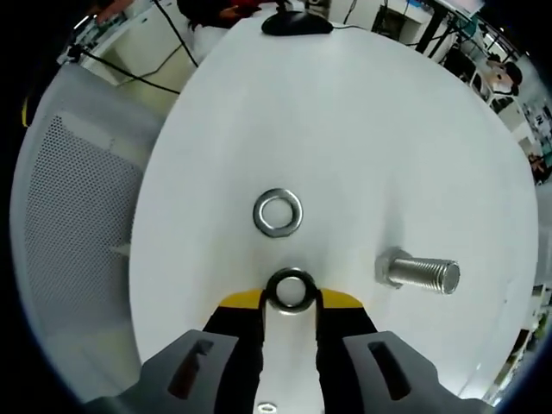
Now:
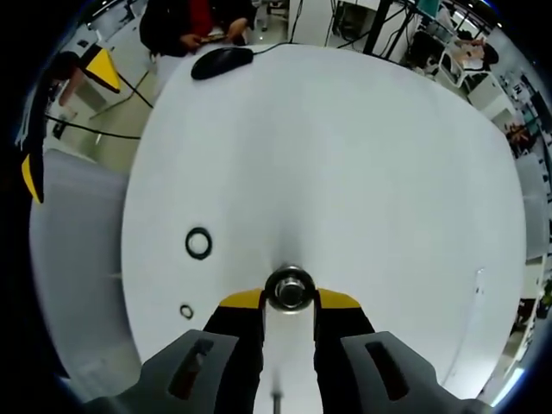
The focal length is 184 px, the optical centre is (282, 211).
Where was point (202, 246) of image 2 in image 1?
[277, 218]
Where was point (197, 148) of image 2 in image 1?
[274, 95]
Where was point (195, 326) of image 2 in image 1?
hidden
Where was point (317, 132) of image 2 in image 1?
[408, 114]
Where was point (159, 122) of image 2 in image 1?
[217, 65]
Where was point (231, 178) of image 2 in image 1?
[325, 136]
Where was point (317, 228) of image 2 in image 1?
[418, 213]
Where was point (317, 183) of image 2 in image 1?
[416, 164]
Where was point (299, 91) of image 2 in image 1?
[383, 72]
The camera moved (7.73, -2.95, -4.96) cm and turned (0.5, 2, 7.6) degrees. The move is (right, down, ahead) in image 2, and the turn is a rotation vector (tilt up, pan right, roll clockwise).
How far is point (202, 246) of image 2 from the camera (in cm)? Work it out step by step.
Same point in image 1: (277, 218)
Lens distortion: too large to triangulate
Depth by eye ≈ 17.8 cm
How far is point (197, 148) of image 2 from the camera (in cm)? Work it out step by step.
Same point in image 1: (274, 95)
Lens distortion: too large to triangulate
Depth by eye ≈ 19.8 cm
